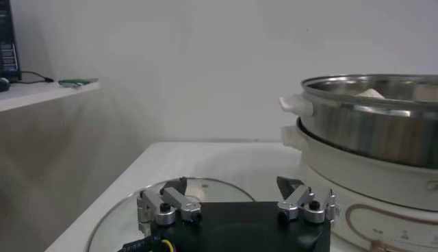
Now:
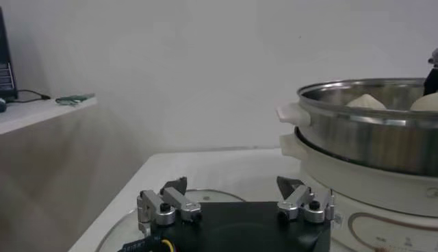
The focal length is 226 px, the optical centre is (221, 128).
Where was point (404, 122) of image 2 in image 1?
[409, 112]
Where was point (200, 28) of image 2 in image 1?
[206, 17]
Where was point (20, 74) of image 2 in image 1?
[24, 56]
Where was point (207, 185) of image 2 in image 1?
[206, 174]
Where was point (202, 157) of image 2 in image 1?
[202, 147]
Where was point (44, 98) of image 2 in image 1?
[47, 80]
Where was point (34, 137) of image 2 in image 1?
[36, 120]
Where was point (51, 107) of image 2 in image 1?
[54, 89]
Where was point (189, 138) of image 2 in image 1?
[190, 128]
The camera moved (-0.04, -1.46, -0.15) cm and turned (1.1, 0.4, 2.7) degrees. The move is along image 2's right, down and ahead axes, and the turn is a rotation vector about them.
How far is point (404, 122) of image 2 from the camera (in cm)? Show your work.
Match in image 1: (409, 112)
Lens distortion: small
Corrected for the turn = (409, 112) rotated by (-1.1, -0.4, -2.7) degrees = (405, 108)
Shift in y = 108 - 122 = -14 px
Pixels from centre = 108 - 128 = -20 px
Depth = (focal length × move down - pixels from centre × move ahead) / shift = (226 × (-1.46) - (-20) × (-0.15)) / (-14) = (-329.96 - 3) / (-14) = -332.96 / (-14) = 23.8 cm
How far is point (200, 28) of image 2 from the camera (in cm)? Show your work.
Match in image 1: (206, 17)
Lens distortion: small
Corrected for the turn = (206, 17) rotated by (-1.1, -0.4, -2.7) degrees = (199, 23)
Shift in y = 23 - 28 = -5 px, too small to triangulate
Estimated depth ≈ 62.5 cm
